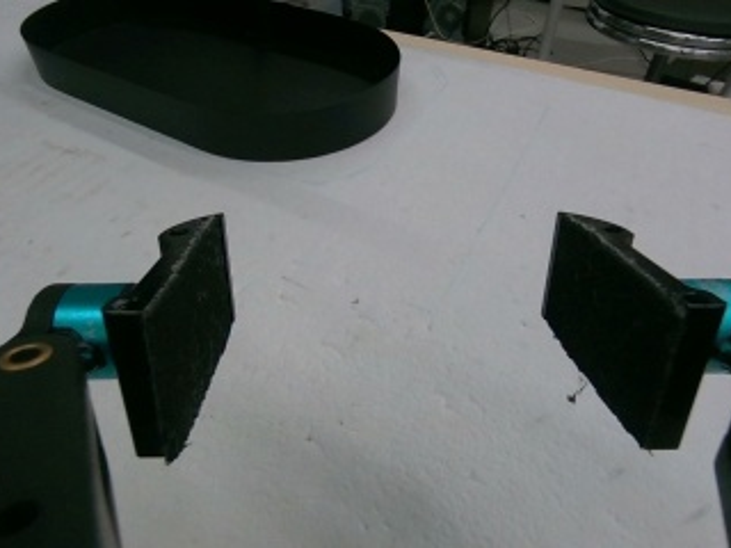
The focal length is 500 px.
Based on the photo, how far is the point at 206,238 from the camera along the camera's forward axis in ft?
0.317

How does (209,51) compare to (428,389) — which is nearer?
(428,389)

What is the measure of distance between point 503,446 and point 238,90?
289 millimetres

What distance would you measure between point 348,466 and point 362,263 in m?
0.093

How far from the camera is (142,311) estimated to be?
0.229 ft

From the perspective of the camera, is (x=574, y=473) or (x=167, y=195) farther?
(x=167, y=195)

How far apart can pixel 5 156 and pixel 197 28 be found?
0.694 ft

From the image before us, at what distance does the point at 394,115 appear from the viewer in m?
0.319

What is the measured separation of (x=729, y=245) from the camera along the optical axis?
0.236m

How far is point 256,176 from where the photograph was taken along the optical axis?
0.881ft

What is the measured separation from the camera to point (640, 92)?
357mm

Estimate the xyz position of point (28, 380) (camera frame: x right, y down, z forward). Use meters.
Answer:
(-0.044, 0.014, 0.063)

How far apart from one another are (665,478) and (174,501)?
15.1cm

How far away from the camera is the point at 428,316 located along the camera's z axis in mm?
201

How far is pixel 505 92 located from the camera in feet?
1.137

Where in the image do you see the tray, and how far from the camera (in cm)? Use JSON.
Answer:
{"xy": [220, 81], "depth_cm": 35.1}

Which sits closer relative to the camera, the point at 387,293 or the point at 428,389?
the point at 428,389

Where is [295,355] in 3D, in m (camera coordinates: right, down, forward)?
(-0.026, 0.030, 0.186)
